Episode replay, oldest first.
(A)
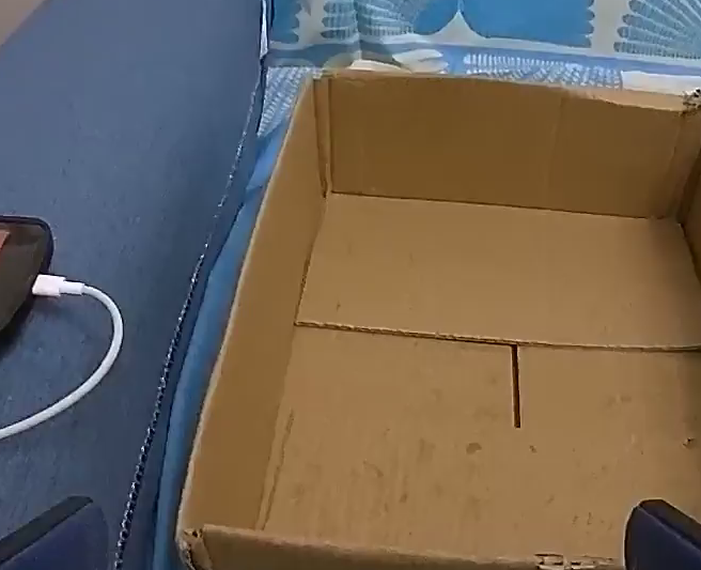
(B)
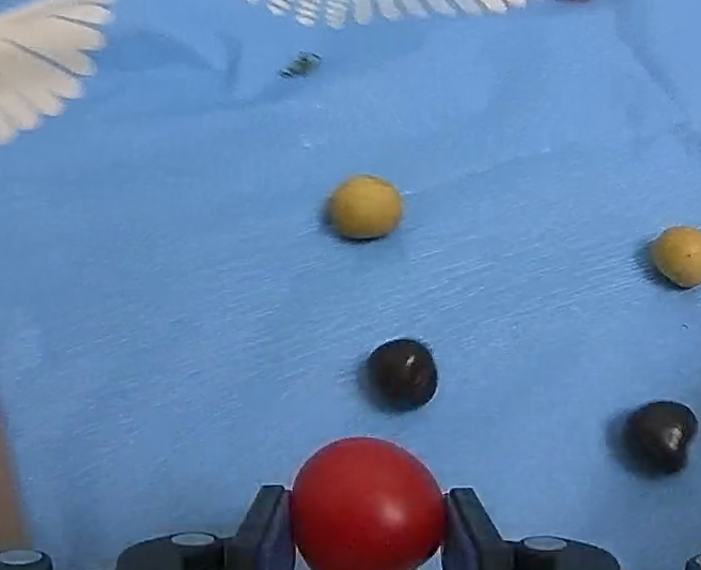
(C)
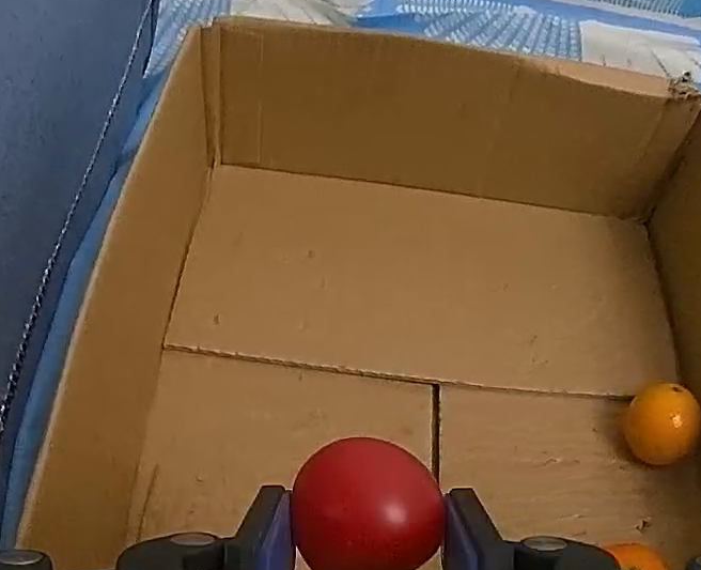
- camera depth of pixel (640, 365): 394mm
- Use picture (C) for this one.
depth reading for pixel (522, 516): 340mm
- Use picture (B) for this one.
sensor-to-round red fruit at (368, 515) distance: 130mm
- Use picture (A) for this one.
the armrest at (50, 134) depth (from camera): 436mm
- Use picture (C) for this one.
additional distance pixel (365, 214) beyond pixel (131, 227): 133mm
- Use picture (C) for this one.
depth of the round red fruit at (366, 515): 130mm
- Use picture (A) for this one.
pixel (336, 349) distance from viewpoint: 471mm
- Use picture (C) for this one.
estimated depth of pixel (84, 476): 267mm
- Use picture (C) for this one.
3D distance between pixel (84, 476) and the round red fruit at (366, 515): 171mm
